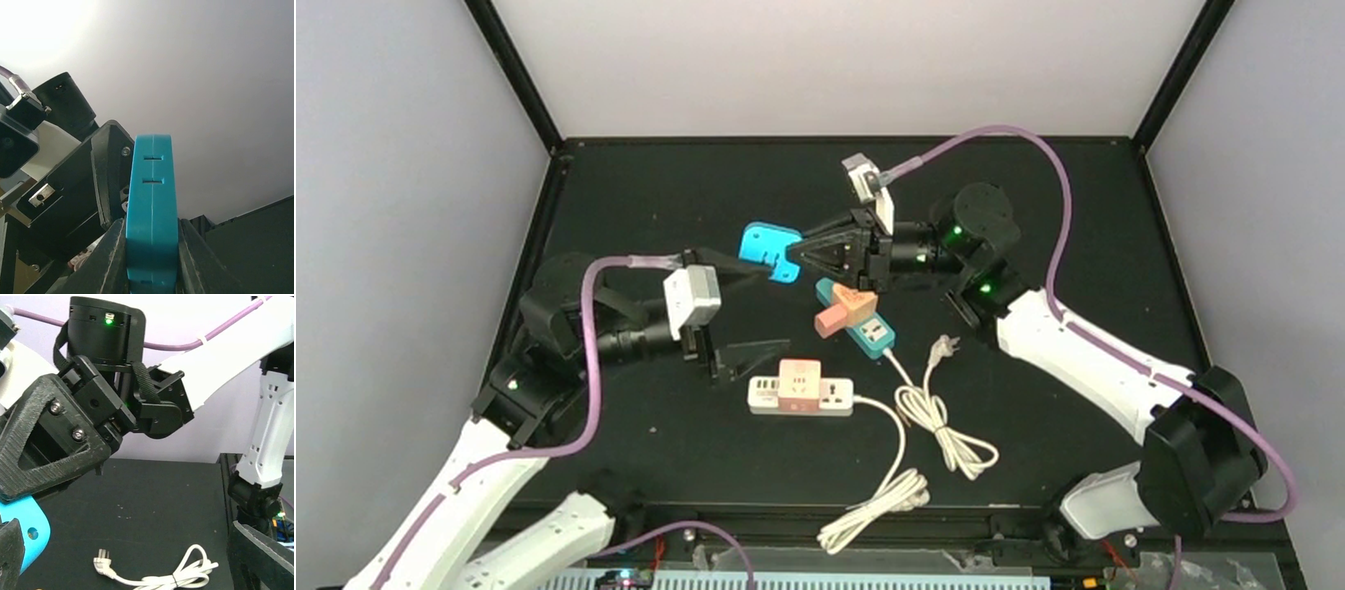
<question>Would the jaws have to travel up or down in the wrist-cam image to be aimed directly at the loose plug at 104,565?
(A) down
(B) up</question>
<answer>(A)</answer>
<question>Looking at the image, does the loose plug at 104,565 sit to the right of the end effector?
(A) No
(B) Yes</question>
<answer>(A)</answer>
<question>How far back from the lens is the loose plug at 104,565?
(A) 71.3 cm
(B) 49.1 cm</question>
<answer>(B)</answer>
